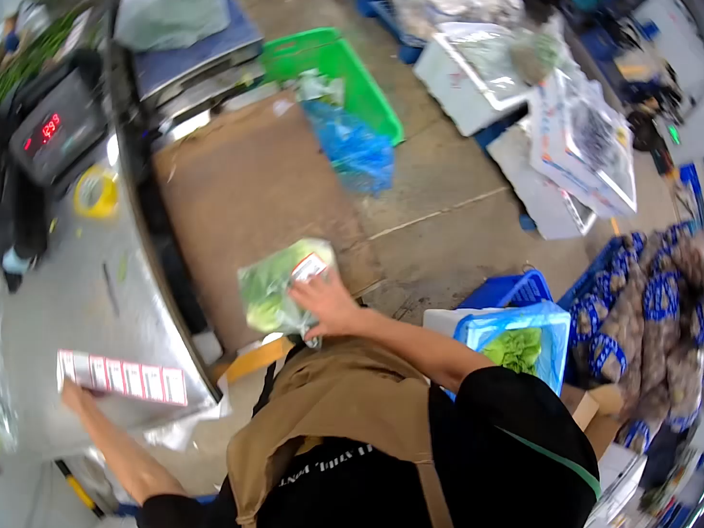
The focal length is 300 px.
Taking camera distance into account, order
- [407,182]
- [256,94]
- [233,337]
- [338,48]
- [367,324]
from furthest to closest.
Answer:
[407,182], [338,48], [256,94], [233,337], [367,324]

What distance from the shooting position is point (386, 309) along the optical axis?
131.9cm

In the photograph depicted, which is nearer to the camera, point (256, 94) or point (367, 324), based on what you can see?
point (367, 324)

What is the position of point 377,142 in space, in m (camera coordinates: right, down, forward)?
(0.099, -0.448, 1.022)

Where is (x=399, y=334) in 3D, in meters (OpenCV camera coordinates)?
(0.076, 0.111, 0.455)

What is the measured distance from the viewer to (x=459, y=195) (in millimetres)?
1437

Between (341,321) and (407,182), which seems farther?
(407,182)

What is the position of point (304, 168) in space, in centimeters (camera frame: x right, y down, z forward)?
(-11.9, -24.4, 72.2)

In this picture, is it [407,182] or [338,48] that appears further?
[407,182]

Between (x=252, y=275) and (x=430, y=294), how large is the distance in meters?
1.003

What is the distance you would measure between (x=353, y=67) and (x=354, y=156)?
1.668ft

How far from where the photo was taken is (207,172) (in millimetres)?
679

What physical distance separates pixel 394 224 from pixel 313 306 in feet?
3.104

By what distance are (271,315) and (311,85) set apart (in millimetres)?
1161

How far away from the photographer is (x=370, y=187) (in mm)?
1067

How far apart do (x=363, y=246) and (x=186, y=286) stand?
2.464 feet

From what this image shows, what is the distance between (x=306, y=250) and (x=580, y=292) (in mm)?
1733

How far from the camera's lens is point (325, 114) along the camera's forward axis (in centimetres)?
126.3

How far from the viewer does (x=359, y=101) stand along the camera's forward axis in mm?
1174

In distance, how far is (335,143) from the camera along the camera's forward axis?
3.819 ft

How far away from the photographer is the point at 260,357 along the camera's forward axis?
1.295 m

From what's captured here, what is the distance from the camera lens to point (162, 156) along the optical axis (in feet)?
2.136

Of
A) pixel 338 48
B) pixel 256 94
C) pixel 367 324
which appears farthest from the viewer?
pixel 338 48
